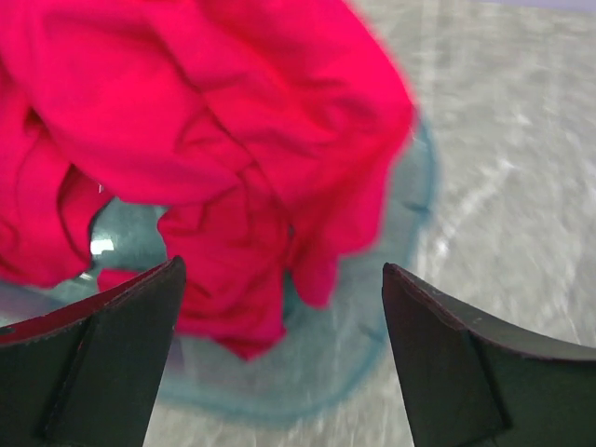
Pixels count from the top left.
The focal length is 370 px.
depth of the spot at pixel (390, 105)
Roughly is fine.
Around 10 in.

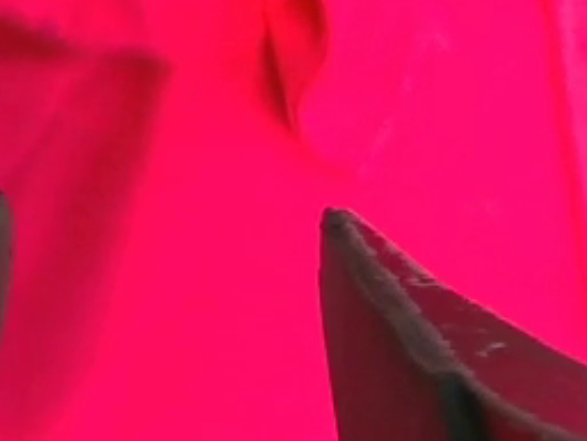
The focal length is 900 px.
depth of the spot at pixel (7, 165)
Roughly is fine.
Around 9 in.

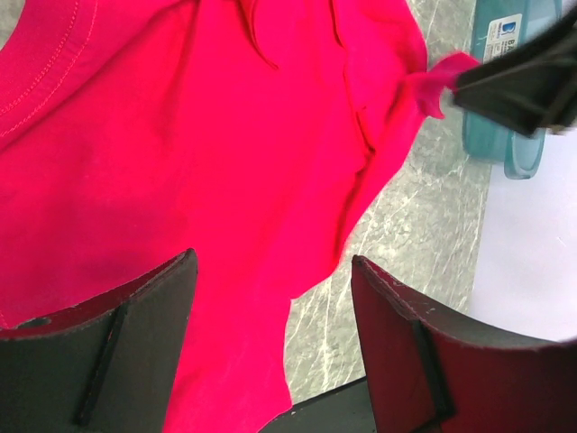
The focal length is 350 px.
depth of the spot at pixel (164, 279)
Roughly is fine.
Around 4 in.

